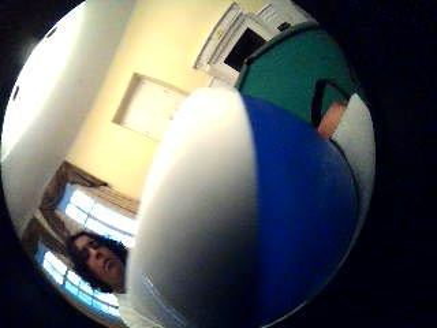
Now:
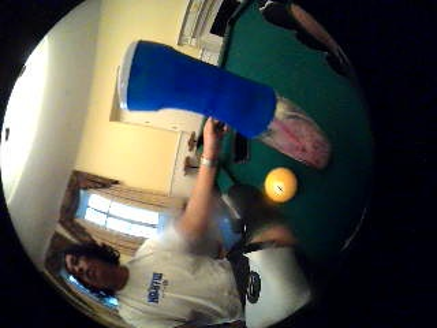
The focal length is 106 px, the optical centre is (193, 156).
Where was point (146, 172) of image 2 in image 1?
[137, 181]
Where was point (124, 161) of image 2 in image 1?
[118, 166]
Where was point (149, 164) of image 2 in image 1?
[142, 173]
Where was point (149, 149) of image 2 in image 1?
[145, 159]
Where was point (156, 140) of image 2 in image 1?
[153, 151]
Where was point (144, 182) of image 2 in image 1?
[133, 190]
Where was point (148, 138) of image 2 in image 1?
[146, 148]
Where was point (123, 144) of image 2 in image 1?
[120, 148]
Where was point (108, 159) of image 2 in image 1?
[102, 159]
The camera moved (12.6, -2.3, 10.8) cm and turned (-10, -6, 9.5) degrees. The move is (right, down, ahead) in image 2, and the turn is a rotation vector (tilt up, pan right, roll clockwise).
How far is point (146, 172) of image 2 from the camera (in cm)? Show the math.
Same point in image 1: (137, 181)
Lens distortion: too large to triangulate
Estimated depth ≈ 238.2 cm
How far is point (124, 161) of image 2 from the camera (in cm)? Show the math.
Same point in image 1: (118, 166)
Lens distortion: too large to triangulate
Estimated depth ≈ 228.4 cm
